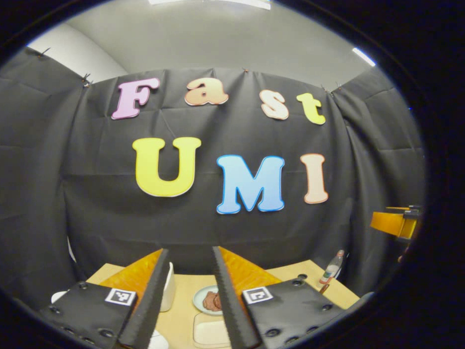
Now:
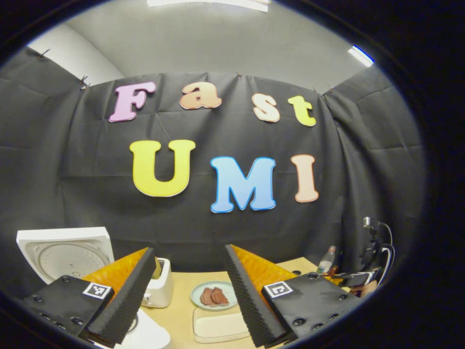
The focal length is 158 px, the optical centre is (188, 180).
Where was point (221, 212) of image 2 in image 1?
[227, 213]
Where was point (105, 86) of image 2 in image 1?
[108, 83]
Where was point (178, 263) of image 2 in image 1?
[182, 265]
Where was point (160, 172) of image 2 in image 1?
[164, 170]
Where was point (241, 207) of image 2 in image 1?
[249, 208]
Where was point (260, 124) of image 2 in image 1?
[269, 121]
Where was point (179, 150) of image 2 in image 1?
[184, 148]
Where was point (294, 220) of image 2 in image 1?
[302, 222]
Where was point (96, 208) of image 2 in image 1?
[98, 208]
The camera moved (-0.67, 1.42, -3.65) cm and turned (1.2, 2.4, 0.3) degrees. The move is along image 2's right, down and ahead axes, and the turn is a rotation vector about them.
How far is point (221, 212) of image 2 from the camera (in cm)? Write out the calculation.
Same point in image 1: (227, 213)
Lens distortion: too large to triangulate
Depth ≈ 81.8 cm
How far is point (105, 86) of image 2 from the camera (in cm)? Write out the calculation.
Same point in image 1: (108, 83)
Lens distortion: too large to triangulate
Depth ≈ 89.7 cm
